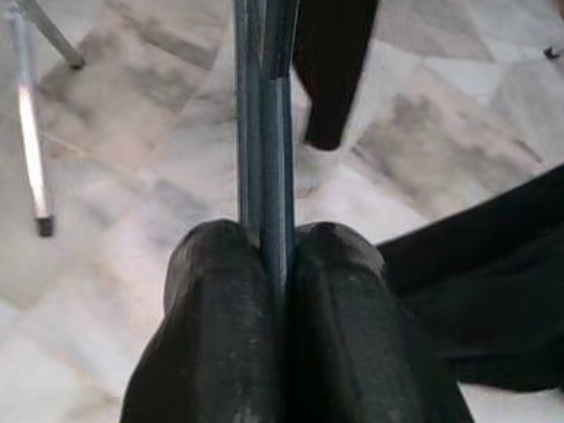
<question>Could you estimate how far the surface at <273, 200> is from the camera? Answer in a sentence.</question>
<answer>It's roughly 86 millimeters from the lens.</answer>
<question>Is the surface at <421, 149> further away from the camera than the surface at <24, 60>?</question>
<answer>yes</answer>
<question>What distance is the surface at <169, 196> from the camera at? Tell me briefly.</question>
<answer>About 980 millimeters.</answer>
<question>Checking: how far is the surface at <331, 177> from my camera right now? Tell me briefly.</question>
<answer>Maybe 1046 millimeters.</answer>
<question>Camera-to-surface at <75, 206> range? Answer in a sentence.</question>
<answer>The surface at <75, 206> sits about 946 millimeters away.</answer>
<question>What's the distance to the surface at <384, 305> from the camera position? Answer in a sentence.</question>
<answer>The surface at <384, 305> sits about 69 millimeters away.</answer>
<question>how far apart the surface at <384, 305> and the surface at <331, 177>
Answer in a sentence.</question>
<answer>My estimate is 982 millimeters.</answer>
